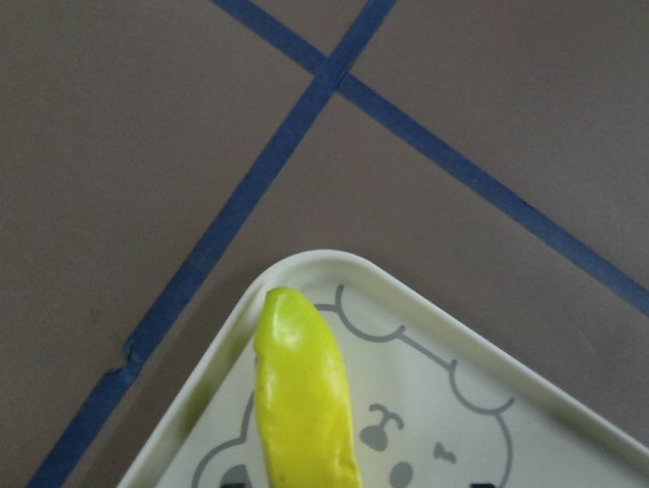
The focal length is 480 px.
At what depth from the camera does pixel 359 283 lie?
0.182 metres

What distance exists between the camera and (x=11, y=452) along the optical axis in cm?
16.0

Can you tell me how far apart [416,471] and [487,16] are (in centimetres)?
19.1

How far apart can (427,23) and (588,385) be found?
16.7 cm

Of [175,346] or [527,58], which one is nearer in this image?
[175,346]

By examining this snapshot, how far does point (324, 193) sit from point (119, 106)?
83 mm

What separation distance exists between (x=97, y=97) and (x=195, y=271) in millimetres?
74

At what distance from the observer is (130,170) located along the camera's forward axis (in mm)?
176

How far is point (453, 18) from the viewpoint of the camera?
0.204m

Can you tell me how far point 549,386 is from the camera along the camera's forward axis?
0.617ft

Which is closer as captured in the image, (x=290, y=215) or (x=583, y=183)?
(x=290, y=215)

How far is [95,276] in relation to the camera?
6.70 inches

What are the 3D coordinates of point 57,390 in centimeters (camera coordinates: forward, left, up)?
(16.4, 9.3, -5.1)

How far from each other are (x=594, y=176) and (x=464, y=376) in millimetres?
106

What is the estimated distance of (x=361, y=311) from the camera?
184 mm

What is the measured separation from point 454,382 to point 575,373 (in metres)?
0.055

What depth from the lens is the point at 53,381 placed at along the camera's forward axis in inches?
6.48

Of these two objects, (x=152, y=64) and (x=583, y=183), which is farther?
(x=583, y=183)

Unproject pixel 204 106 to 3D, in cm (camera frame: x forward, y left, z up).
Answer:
(18.3, 4.6, 5.3)

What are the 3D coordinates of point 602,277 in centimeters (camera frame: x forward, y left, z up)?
(20.5, -12.0, -1.5)

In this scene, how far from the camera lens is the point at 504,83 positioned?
8.09 inches
